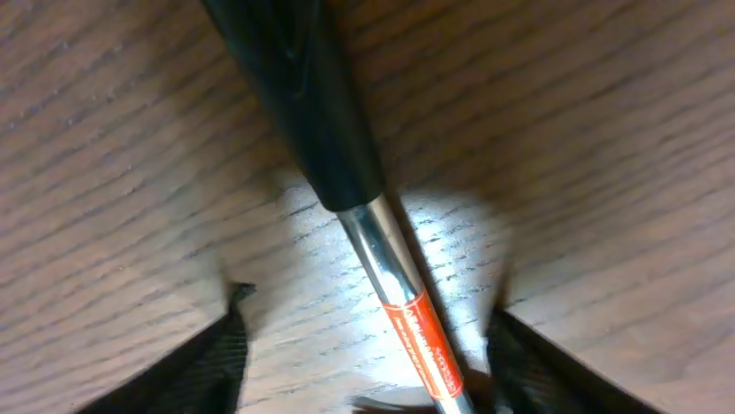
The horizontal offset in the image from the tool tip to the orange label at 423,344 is 0.6 inches right.
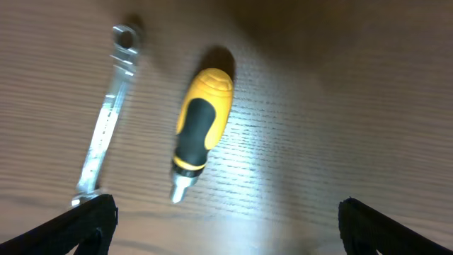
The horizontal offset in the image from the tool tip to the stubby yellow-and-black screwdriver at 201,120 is 0.6 inches left.
